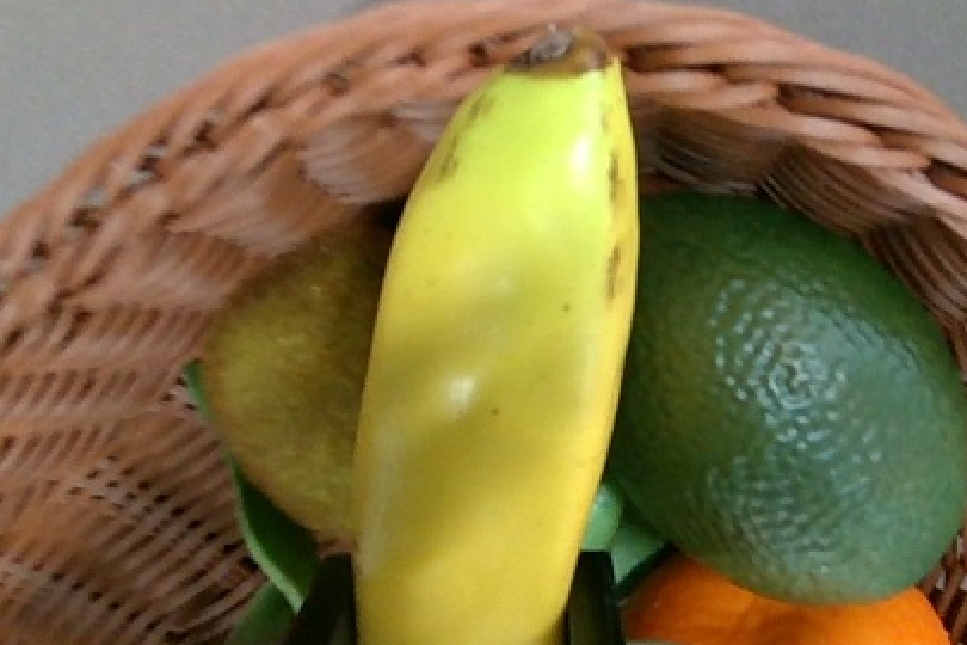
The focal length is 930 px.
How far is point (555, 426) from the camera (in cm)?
12.9
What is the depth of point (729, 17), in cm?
13.5
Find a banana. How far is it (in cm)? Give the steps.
Pixel: (502, 330)
Edge pixels: (362, 414), (605, 449)
Span in the image = √((605 - 362)² + (449 - 414)²) = 246 px
Real span ≈ 3.6 cm
Distance = focal length × real span / span in the image = 930 × 3.6 / 246 = 13.6 cm
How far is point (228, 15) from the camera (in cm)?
19.9
